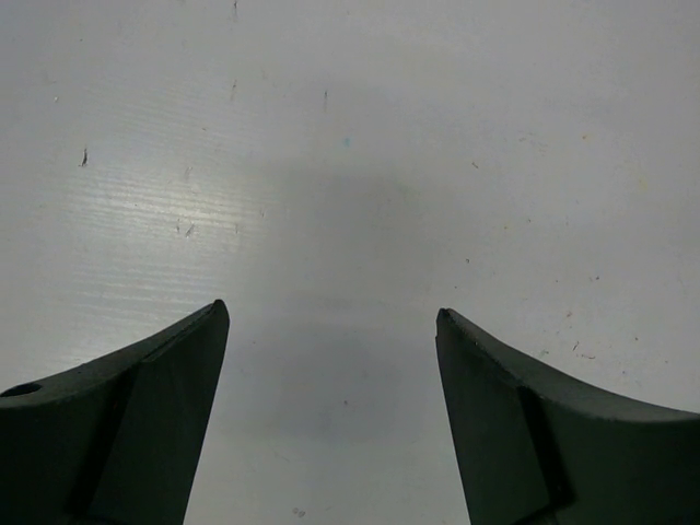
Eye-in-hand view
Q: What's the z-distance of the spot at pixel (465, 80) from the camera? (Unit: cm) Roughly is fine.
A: Its depth is about 33 centimetres.
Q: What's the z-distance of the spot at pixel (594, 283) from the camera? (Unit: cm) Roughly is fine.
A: Its depth is about 36 centimetres.
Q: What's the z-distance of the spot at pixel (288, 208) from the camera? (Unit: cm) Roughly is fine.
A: Its depth is about 30 centimetres.
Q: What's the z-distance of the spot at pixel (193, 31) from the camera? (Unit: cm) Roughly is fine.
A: Its depth is about 29 centimetres.
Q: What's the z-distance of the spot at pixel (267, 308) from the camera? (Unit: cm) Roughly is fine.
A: Its depth is about 30 centimetres.
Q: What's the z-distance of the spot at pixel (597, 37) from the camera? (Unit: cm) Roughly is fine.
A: Its depth is about 36 centimetres.
